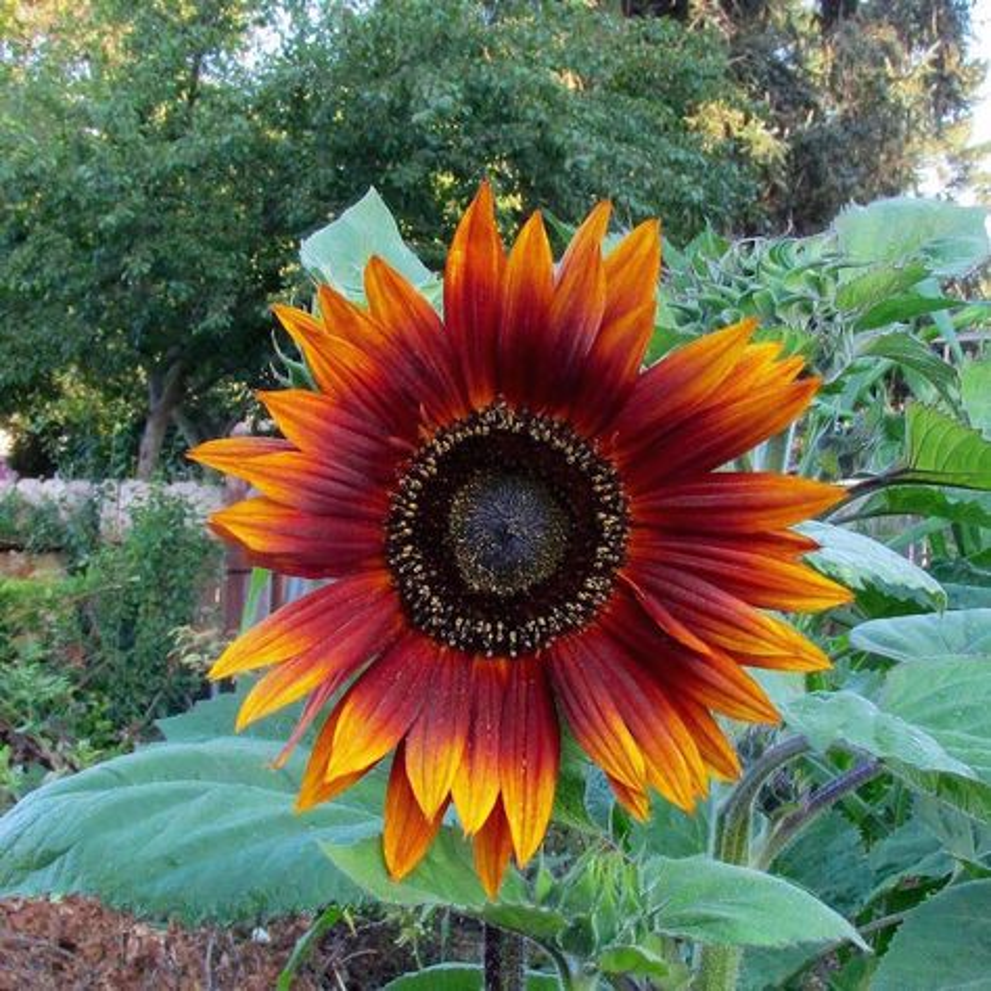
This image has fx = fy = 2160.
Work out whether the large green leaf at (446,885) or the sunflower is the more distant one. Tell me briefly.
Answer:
the sunflower
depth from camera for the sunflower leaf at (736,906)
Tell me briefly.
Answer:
Around 47.2 cm.
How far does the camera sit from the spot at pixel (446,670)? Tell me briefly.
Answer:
Roughly 51.2 cm from the viewpoint.
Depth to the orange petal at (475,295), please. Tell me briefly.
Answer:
Approximately 49.5 cm.
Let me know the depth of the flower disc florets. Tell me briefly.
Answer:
Somewhere near 53.2 cm.
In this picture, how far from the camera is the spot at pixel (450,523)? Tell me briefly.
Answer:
Depth: 52.6 cm.
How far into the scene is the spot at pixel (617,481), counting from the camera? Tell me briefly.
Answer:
Close to 52.5 cm.
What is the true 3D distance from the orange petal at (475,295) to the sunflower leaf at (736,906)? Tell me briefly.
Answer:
14.9 cm or so.
